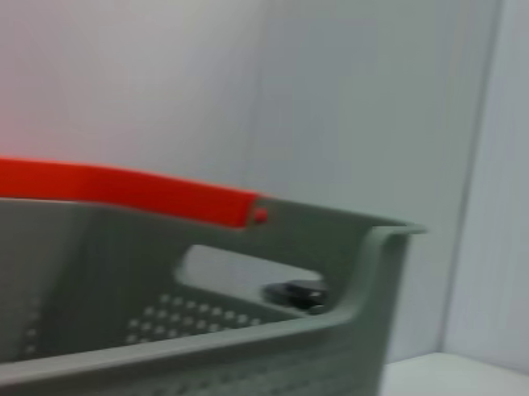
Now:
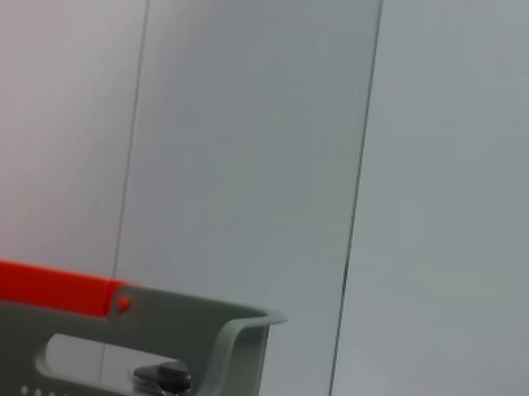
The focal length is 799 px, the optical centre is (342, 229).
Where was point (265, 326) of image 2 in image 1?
[407, 235]
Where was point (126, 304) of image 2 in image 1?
[263, 216]
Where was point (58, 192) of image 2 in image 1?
[191, 109]
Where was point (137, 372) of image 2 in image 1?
[267, 289]
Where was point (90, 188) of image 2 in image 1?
[220, 106]
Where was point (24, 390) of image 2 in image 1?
[164, 298]
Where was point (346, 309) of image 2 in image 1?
[467, 239]
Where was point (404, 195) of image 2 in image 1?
out of view
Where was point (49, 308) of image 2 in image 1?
[187, 219]
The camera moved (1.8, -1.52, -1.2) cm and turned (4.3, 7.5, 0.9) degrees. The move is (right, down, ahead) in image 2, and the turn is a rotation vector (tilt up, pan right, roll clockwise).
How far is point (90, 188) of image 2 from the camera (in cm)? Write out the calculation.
Same point in image 1: (220, 106)
Lens distortion: small
Without the rotation = (220, 106) rotated by (-4.3, -7.5, -0.9) degrees = (110, 167)
Shift in y = 167 - 188 = -21 px
Pixels from centre = 167 - 229 = -62 px
Depth = (focal length * move down - pixels from centre * move ahead) / shift = (799 * (-1.52) - (-62) * (-1.2)) / (-21) = (-1214.48 - 74.4) / (-21) = -1288.88 / (-21) = 61.4 cm
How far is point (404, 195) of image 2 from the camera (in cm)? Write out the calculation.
Same point in image 1: out of view, so can't triangulate
Estimated depth ~ 95.8 cm
